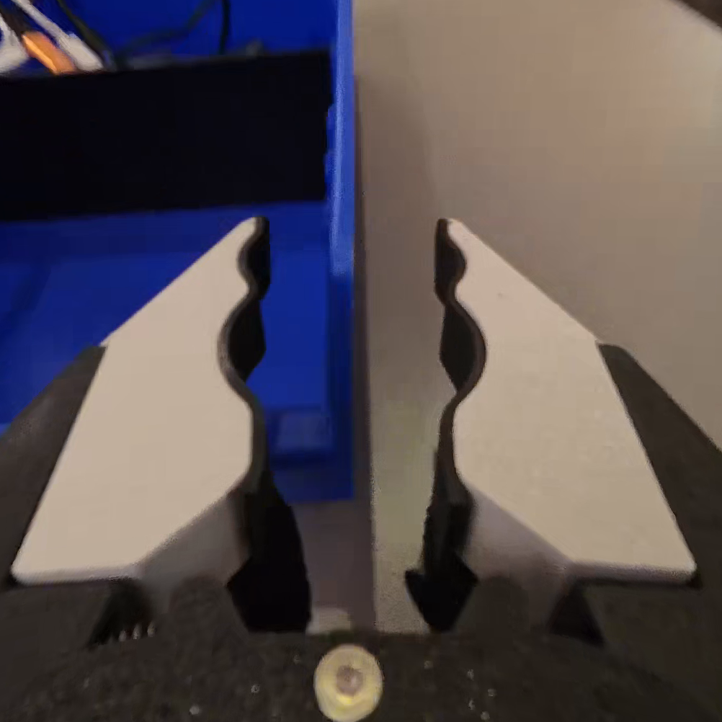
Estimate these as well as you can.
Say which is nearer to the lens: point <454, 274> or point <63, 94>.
point <454, 274>
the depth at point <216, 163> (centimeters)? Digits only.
24.1
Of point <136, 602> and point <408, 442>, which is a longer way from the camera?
point <408, 442>
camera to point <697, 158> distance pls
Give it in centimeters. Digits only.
26.3
